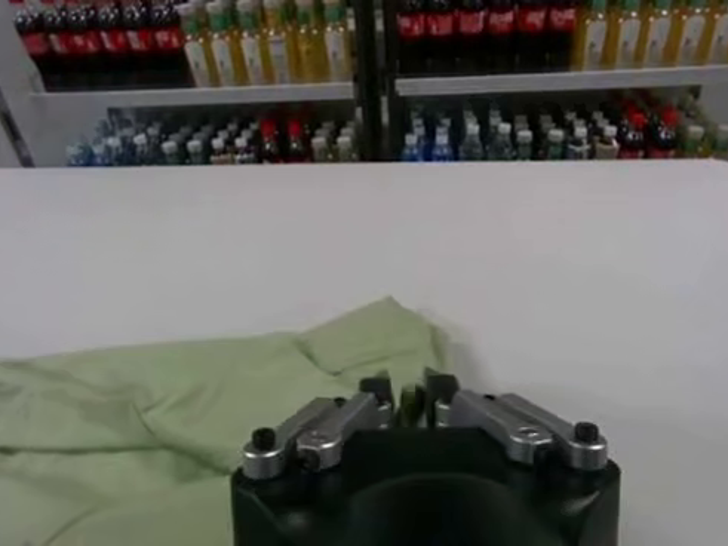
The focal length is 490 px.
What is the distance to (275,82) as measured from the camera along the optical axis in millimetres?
1299

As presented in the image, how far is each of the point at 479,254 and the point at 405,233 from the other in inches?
3.06

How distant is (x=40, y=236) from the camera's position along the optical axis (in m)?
0.53

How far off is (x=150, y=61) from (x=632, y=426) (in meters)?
1.41

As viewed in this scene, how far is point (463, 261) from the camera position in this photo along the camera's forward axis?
1.416ft

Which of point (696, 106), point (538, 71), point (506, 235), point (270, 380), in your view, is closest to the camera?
point (270, 380)

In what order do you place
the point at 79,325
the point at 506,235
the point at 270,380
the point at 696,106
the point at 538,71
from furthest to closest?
the point at 696,106 → the point at 538,71 → the point at 506,235 → the point at 79,325 → the point at 270,380

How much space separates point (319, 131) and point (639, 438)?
127.0 cm

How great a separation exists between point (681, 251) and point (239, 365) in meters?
0.38

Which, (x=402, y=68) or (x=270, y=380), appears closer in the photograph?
(x=270, y=380)

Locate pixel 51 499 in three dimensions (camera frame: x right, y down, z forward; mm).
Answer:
(-171, 124, 278)

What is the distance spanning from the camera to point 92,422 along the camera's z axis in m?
0.32

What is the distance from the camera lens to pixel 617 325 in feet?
1.14

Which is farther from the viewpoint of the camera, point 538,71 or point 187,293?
point 538,71

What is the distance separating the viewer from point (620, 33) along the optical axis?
111.6 cm

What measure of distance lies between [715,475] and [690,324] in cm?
12.7

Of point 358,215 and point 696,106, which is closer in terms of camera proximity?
point 358,215

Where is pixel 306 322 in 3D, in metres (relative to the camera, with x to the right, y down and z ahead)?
(-0.043, 0.038, 0.382)

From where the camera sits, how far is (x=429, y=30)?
3.869 feet

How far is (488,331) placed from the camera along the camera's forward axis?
14.01 inches

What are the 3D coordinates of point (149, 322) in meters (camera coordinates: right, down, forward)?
(-0.169, 0.039, 0.399)

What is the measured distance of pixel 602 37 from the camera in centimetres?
113.3

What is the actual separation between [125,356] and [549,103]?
143.8cm
